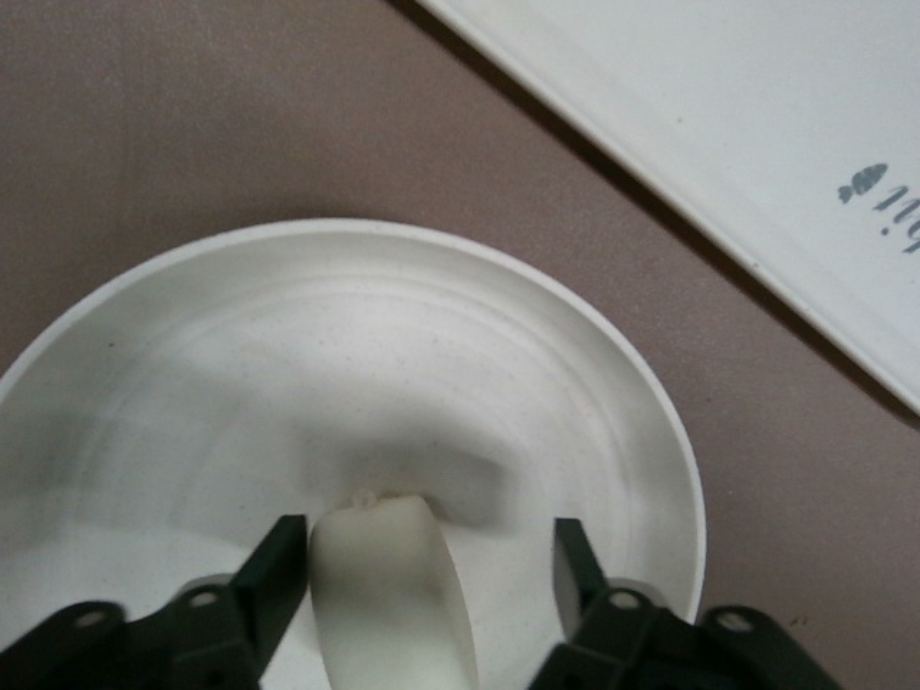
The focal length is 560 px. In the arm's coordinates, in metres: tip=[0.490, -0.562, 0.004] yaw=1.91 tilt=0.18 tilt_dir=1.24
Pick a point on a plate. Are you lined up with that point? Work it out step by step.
Plate: at (266, 373)
Spot straight below the gripper: (429, 561)
Gap right in the image ~ -0.042 m
Gap up in the image ~ 0.059 m
Image right, in the arm's axes = (cos(yaw), sin(yaw)) = (cos(1.91), sin(1.91)) = (-0.333, 0.943)
Image up, in the arm's axes = (-sin(yaw), cos(yaw)) = (-0.943, -0.333)
Move = gap right * image right + gap up * image up = -0.042 * (-0.333, 0.943) + 0.059 * (-0.943, -0.333) = (-0.042, -0.059) m
Target = tip + move = (0.490, -0.562) + (-0.042, -0.059) = (0.448, -0.621) m
Distance to move = sqrt((-0.042)**2 + (-0.059)**2) = 0.072 m
Lined up (within 0.02 m)? 0.072 >= 0.02, so no
